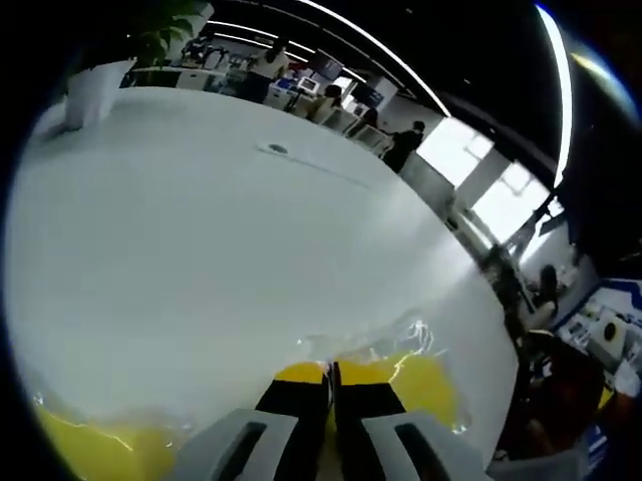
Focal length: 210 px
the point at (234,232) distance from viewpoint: 16.9 cm
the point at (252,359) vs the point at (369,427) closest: the point at (369,427)
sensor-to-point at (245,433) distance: 4.5 cm
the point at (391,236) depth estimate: 34.3 cm
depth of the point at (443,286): 33.4 cm
